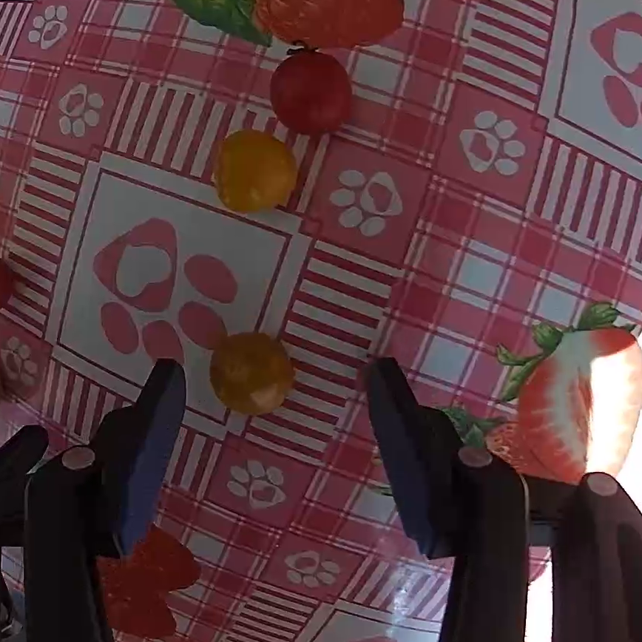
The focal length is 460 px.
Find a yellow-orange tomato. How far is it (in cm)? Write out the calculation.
Position in the image: (250, 363)
Opposite edges: (209, 373), (293, 373)
Size in the image = 293 - 209 = 84 px
Physical size: about 2.2 cm
Depth = focal length * physical size / size in the image = 460 * 2.2 / 84 = 12.0 cm
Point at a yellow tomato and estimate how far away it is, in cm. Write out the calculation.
Position in the image: (254, 166)
Opposite edges: (214, 171), (296, 171)
Size in the image = 296 - 214 = 82 px
Physical size: about 2.1 cm
Depth = focal length * physical size / size in the image = 460 * 2.1 / 82 = 11.8 cm
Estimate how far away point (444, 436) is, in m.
0.081
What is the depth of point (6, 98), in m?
0.144
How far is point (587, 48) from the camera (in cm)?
10.7
